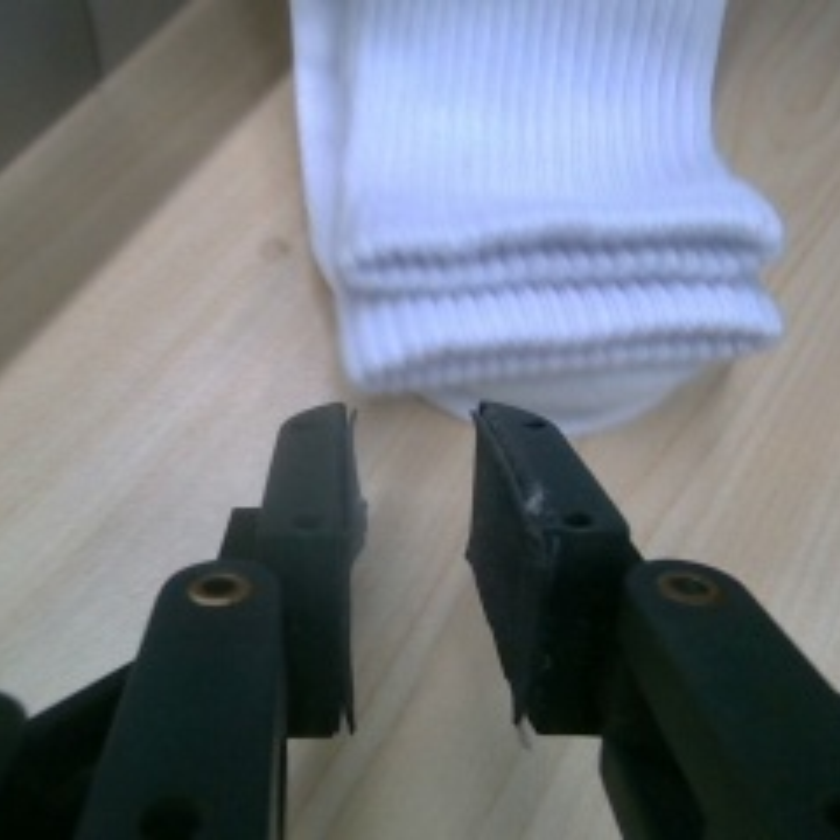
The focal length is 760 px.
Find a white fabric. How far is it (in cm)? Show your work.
Location: (547, 239)
Endpoints: (309, 215), (775, 215)
Apparent size = 775 - 309 = 466 px
Physical size ≈ 8.1 cm
Depth = focal length * physical size / apparent size = 760 * 8.1 / 466 = 13.2 cm
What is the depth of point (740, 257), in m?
0.12
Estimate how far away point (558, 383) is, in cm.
13.1
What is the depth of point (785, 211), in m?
0.17
